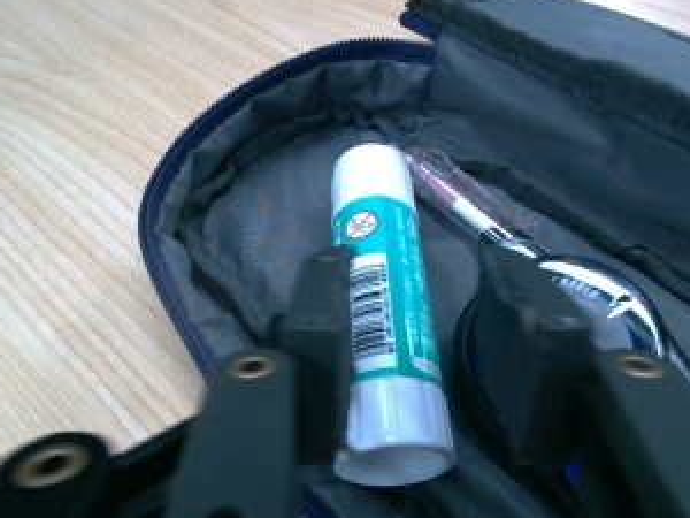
I'd like the distance from the camera to the surface at (684, 169). Answer in inches. Format: JSON
=> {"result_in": 5.1}
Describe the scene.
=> An open pouch with a grey lining sits on a light wood-grain surface. Inside are a white and teal tube, a slim item in clear wrapping, and a dark rounded object with pale lettering. Two black gripper jaws reach in from the bottom of the view.
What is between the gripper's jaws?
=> A white tube with a teal label, which looks like a glue stick, is between the jaws.
Say whether the surface at (686, 318) sits closer to the lens than the surface at (295, 21) does. Format: JSON
=> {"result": true}
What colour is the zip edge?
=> The zip edge is dark navy blue.
Which one is closer up, the white-and-teal plastic glue stick seen at (385, 298) or the surface at (157, 387)? Format: JSON
=> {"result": "white-and-teal plastic glue stick seen at (385, 298)"}
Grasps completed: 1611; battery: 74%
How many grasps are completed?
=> 1611 grasps
